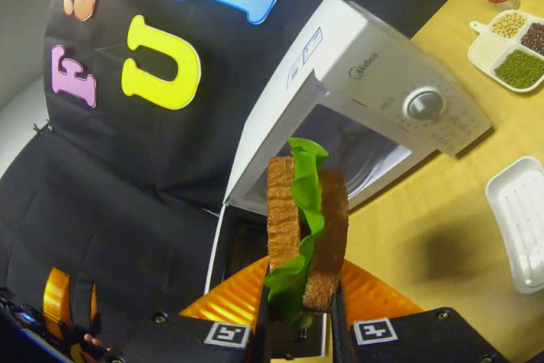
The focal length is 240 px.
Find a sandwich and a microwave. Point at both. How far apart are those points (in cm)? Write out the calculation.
Sandwich: pixel (307, 187), depth ≈ 10.8 cm
Microwave: pixel (361, 94), depth ≈ 21.8 cm
Difference in the image plane ≈ 9.9 cm
Depth difference = 21.8 − 10.8 = 11.0 cm
Total distance = √(difference in the image plane² + depth difference²) = √(9.9² + 11.0²) = 14.8 cm
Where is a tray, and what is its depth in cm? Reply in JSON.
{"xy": [487, 46], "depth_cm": 25.8}
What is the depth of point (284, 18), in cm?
50.2
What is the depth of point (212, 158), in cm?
83.4
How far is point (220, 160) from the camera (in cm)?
84.2
